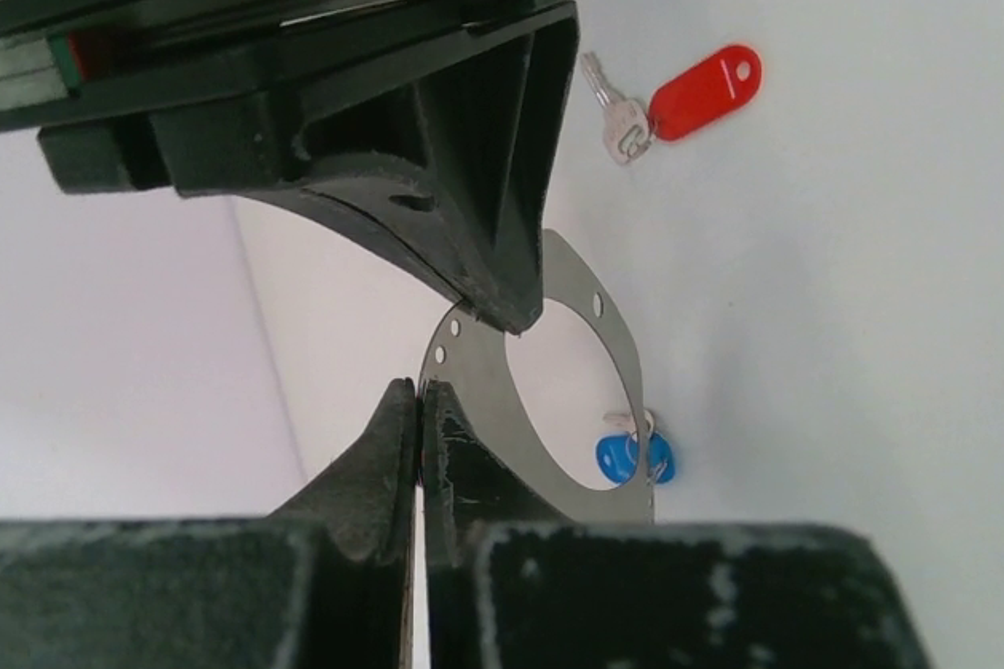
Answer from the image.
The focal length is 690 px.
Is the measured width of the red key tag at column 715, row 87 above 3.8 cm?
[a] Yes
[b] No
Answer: b
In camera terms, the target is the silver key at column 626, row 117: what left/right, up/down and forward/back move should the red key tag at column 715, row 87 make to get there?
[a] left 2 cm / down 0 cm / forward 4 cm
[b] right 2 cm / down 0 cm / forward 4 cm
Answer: a
